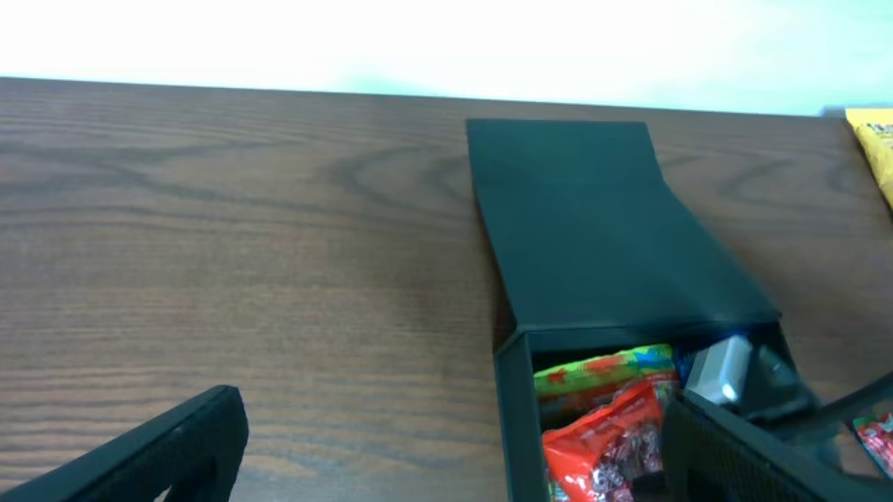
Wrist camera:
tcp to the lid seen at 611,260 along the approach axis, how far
About 10.0 in.
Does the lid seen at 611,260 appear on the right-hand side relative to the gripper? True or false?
True.
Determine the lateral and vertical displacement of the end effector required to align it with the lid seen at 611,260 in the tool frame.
Right: 5.1 in and down: 3.7 in.
